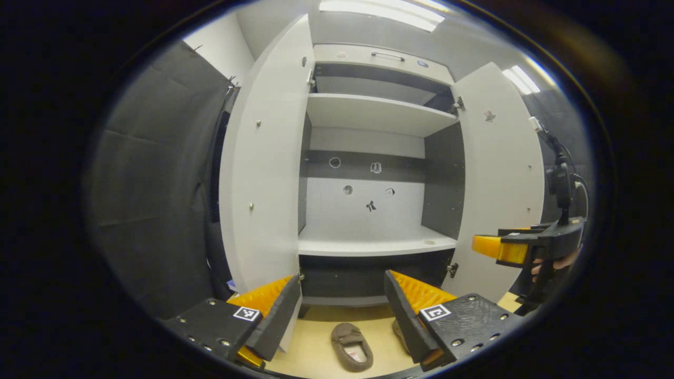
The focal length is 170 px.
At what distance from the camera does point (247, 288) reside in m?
0.131

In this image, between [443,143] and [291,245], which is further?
[443,143]

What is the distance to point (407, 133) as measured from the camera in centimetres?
59.1

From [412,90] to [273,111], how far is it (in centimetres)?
59.4

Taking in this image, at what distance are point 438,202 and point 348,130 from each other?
0.448 meters

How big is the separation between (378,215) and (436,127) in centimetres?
43.4

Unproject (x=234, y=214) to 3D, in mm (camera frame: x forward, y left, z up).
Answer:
(128, 91, -23)

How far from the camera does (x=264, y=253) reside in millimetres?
191

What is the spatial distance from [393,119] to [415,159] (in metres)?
0.213

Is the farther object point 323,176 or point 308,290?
point 323,176

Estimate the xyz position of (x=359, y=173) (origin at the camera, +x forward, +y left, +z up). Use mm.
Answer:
(604, -81, 74)

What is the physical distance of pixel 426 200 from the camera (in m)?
0.593

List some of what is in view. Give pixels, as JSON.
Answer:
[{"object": "pale wooden floor", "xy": [316, 342]}]

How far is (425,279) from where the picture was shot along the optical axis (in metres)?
0.467

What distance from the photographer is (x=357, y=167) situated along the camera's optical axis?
0.603 metres

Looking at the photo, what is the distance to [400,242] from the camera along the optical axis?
1.411ft

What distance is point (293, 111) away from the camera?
0.924 feet

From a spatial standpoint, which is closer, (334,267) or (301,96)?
(301,96)
